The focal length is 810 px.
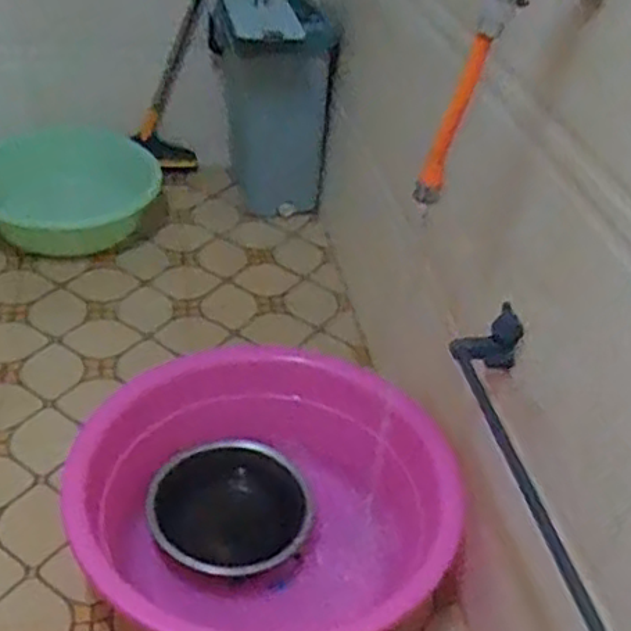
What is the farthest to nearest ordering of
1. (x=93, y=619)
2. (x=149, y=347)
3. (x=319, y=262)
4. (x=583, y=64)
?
(x=319, y=262) → (x=149, y=347) → (x=93, y=619) → (x=583, y=64)

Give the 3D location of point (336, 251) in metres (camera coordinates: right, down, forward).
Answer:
(0.036, -0.111, 1.420)

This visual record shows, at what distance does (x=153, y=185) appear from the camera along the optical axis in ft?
4.711

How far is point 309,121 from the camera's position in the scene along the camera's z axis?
1.476m

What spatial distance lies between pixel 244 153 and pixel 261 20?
26.4cm

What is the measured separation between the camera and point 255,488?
1062mm

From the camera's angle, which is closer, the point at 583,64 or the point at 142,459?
the point at 583,64

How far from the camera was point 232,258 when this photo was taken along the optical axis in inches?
58.97

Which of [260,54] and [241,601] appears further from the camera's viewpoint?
[260,54]

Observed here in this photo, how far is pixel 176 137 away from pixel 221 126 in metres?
0.094

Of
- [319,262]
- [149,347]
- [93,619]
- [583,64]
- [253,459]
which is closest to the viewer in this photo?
[583,64]

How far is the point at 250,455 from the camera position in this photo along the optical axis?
42.23 inches

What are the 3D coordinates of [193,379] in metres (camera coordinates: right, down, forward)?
(-0.161, 0.084, 1.063)

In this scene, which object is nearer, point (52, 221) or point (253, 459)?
point (253, 459)

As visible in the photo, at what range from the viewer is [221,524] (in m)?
1.024

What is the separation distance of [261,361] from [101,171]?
0.571 m

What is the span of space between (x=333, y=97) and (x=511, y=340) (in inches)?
29.82

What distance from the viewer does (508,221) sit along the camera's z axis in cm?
86.9

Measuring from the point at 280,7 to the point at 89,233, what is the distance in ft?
1.675

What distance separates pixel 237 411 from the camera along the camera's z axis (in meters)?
1.078

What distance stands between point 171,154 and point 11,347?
1.930 feet

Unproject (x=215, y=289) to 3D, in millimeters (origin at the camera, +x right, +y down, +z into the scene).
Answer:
(-178, -47, 1435)

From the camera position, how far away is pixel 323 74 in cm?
141.4
